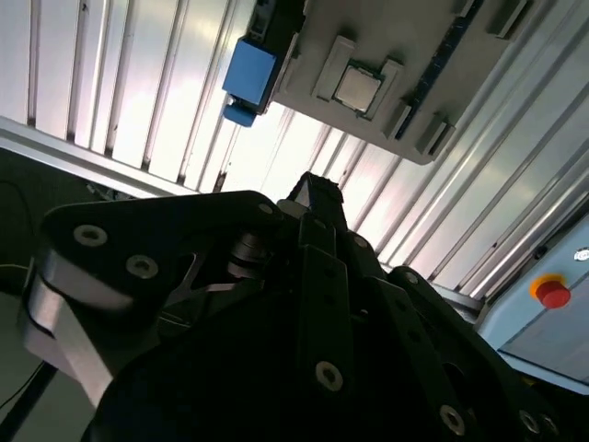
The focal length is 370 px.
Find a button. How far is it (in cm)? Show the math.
Location: (553, 294)
Edges: (543, 305), (562, 285)
Apparent size = sqrt((562 - 543)^2 + (305 - 285)^2) = 28 px
True size ≈ 2.8 cm
Depth = focal length * true size / apparent size = 370 * 2.8 / 28 = 37.0 cm
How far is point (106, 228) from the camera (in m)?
0.078
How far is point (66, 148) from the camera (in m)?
0.385
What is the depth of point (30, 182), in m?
1.366
